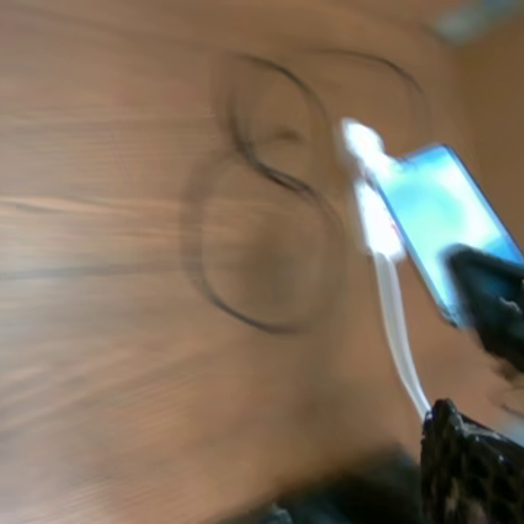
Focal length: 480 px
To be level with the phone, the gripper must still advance 320 mm.
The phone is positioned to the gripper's right.
